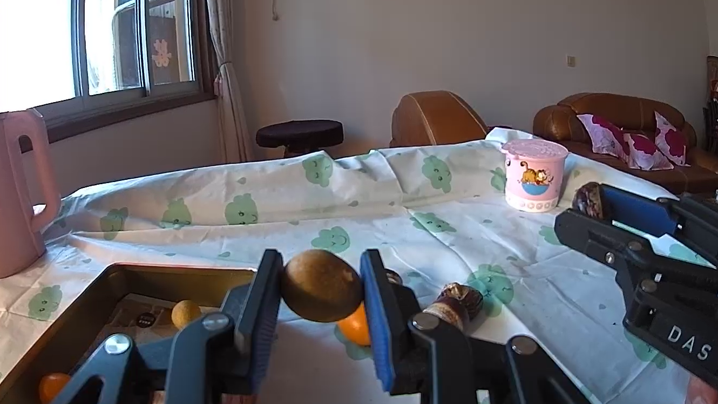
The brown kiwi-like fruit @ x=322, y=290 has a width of 27 mm.
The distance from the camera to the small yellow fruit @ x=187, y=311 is 223 mm.
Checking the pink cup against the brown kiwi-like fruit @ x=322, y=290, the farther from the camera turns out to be the pink cup.
